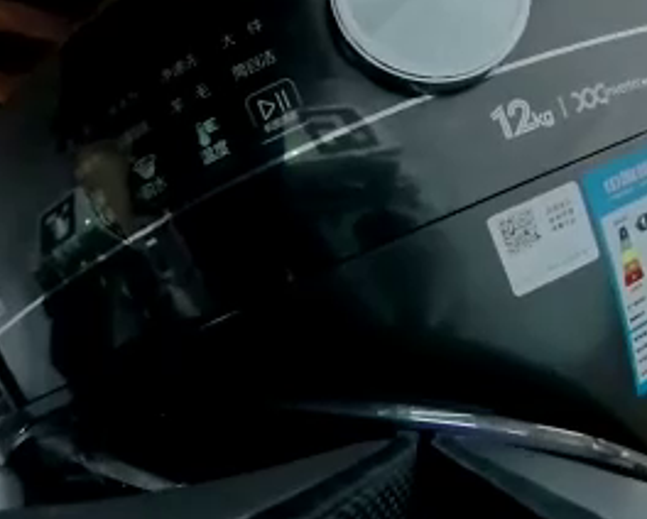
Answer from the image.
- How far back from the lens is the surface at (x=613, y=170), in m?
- About 0.110 metres.
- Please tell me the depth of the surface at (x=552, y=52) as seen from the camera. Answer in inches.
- About 4.1 inches.
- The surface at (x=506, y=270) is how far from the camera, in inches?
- About 5.0 inches.
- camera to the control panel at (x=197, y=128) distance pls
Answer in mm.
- About 134 millimetres.
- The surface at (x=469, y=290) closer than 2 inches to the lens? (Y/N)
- N.
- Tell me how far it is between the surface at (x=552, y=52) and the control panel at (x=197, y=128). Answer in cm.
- About 13.1 centimetres.
